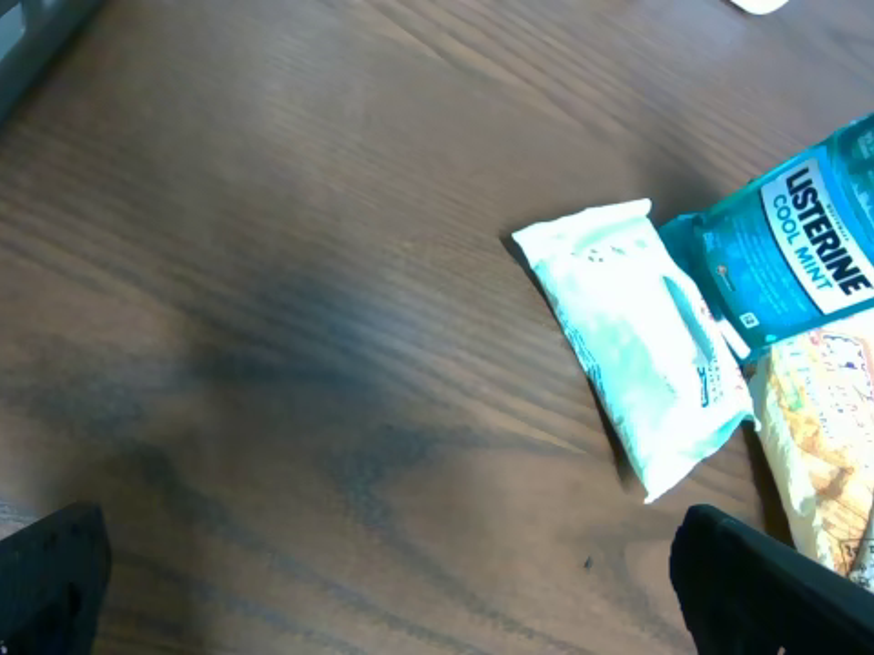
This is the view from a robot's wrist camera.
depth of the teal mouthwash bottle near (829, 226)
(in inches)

8.8

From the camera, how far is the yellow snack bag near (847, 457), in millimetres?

263

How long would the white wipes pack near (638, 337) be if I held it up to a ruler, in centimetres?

11.6

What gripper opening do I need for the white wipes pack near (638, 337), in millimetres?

57

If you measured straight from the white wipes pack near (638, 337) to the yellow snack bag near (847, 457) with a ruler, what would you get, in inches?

4.8

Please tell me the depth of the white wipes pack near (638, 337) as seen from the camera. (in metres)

0.236

